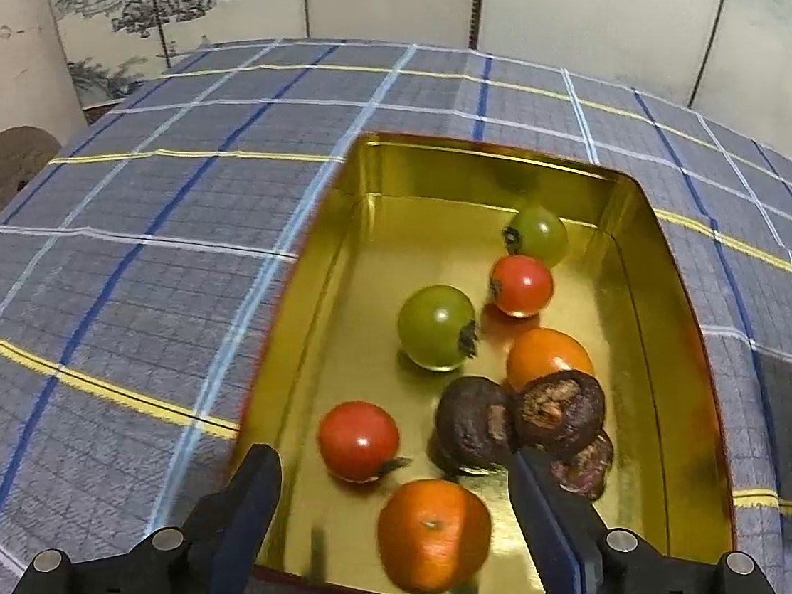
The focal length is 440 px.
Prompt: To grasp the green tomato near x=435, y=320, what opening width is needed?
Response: 3.3 cm

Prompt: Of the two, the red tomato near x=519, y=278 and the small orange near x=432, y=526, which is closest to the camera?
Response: The small orange

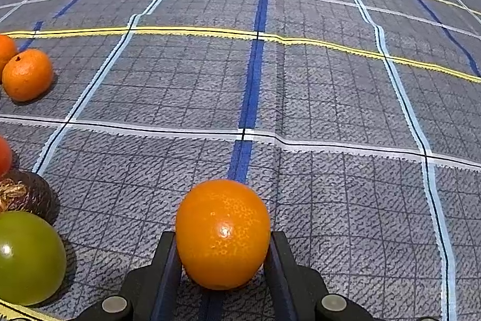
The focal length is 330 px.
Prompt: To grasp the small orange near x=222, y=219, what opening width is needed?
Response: 3.1 cm

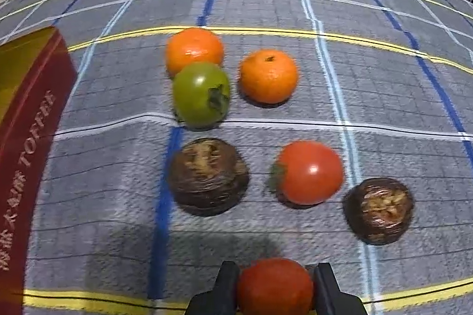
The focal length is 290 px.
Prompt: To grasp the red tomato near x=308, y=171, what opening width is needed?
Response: 3.3 cm

